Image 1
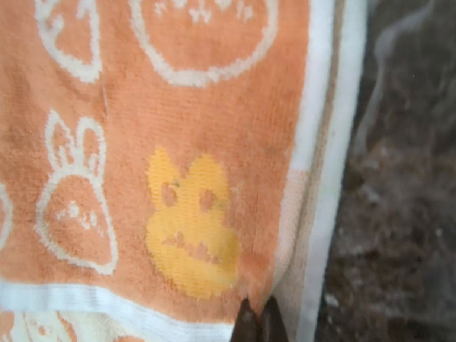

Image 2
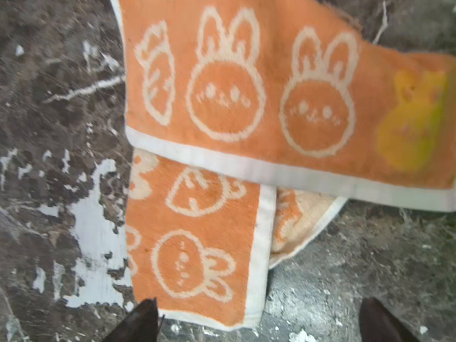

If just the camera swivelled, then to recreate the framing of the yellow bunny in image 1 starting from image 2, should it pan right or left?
Right.
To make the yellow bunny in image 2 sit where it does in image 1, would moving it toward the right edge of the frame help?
No.
